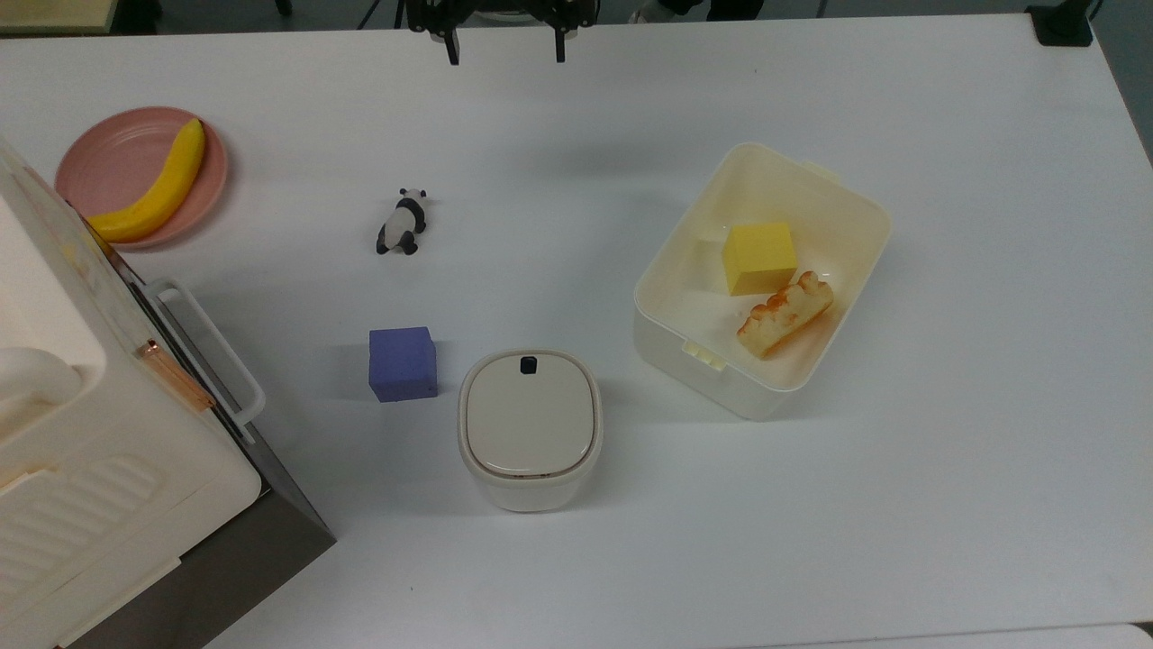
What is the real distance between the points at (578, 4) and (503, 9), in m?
0.060
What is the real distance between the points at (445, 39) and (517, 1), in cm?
8.3
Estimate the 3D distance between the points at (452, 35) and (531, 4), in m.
0.089
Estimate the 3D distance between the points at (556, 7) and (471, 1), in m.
0.079
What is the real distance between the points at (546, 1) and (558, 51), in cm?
5.3
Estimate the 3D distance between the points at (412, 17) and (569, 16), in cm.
12.8
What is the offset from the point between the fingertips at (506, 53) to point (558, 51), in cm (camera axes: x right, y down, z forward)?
4.6, 0.4, -1.7
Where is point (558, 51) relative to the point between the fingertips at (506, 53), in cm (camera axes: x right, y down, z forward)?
4.6, 0.4, -1.7
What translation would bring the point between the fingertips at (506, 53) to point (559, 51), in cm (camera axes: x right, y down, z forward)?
4.7, 0.4, -1.7
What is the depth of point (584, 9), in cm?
64.3
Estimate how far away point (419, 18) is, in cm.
64.9
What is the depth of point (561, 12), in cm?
66.2
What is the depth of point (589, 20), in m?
0.655
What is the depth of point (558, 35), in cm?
67.2
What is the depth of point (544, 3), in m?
0.646
